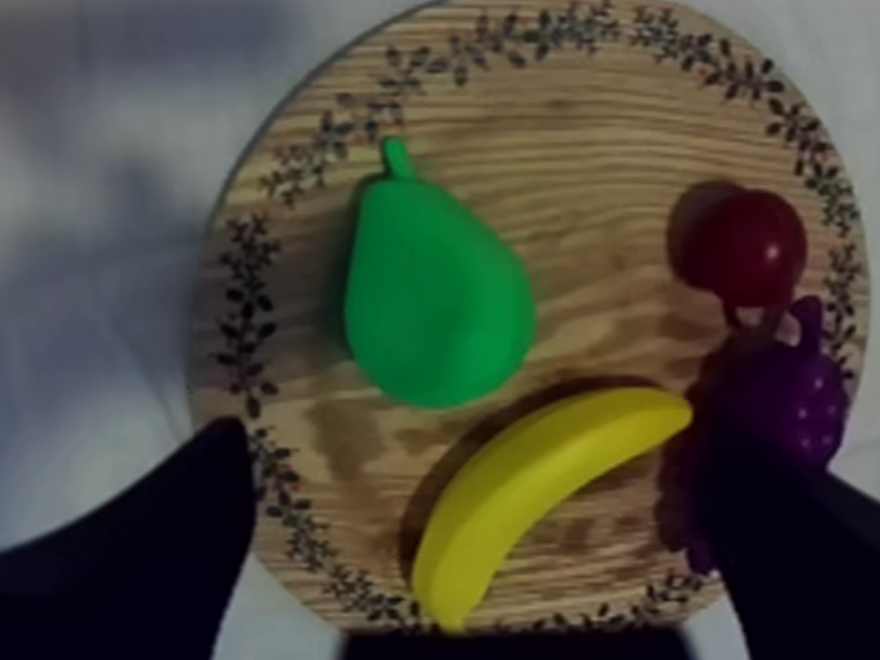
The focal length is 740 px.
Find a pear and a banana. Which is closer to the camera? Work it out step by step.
Pear: pixel (429, 295), depth ~ 26.3 cm
Banana: pixel (546, 498), depth ~ 30.4 cm
Comparison: 26.3 < 30.4
Closer to the camera: pear
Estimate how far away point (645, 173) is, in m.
0.32
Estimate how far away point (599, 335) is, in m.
0.33
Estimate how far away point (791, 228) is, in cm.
29.3
